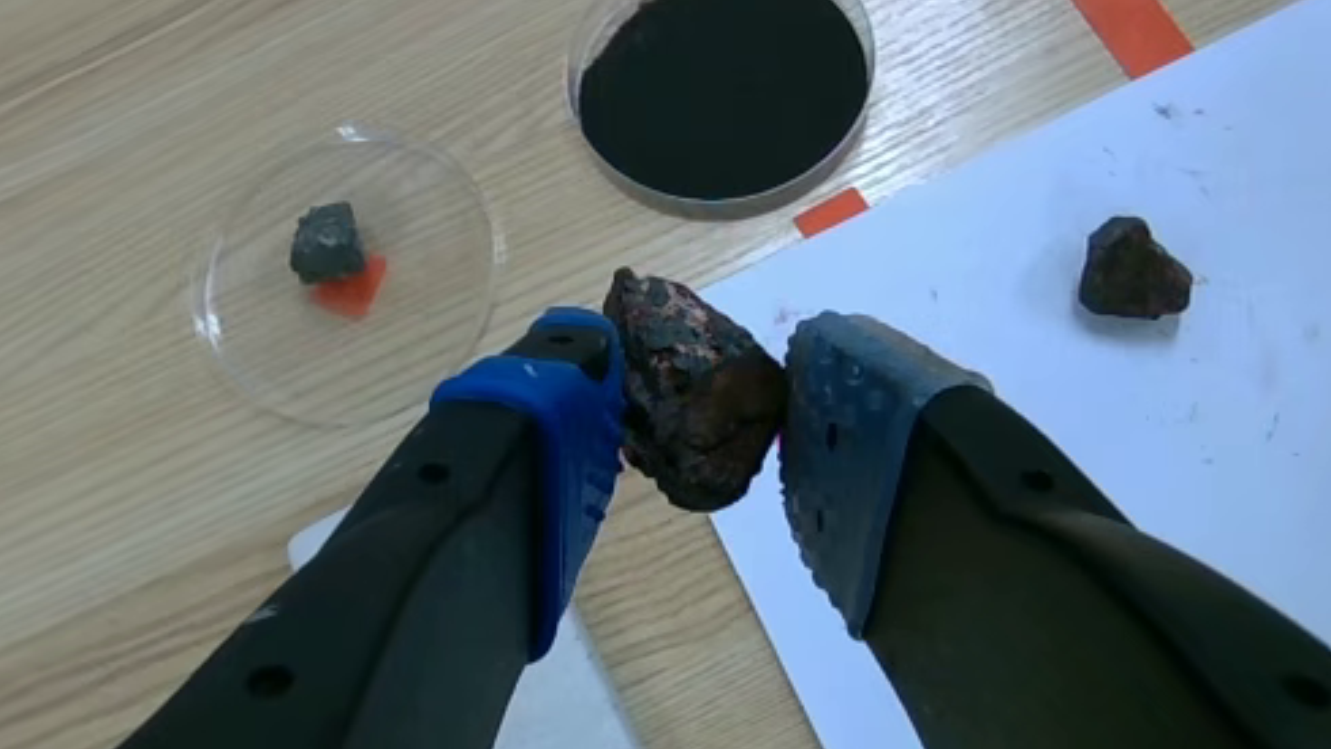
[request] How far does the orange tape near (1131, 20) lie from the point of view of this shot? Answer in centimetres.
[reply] approximately 30 cm
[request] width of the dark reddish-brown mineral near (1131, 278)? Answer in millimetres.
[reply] approximately 25 mm
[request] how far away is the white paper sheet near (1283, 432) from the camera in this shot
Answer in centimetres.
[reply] approximately 26 cm
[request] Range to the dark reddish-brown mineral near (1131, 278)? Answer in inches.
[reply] approximately 10 in
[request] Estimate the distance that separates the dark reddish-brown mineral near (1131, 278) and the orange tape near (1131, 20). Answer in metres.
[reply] approximately 0.09 m
